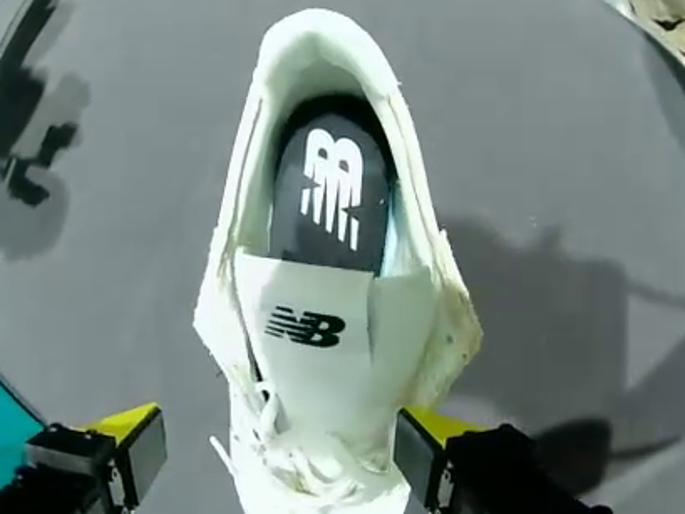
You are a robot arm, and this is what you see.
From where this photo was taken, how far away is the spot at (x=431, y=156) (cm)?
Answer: 21.8 cm
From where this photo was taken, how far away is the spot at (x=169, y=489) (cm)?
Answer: 20.3 cm
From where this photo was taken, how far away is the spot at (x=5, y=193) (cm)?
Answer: 23.8 cm
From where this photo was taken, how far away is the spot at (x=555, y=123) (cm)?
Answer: 21.7 cm
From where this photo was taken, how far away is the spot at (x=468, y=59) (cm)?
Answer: 22.5 cm
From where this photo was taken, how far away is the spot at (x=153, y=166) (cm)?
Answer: 22.8 cm
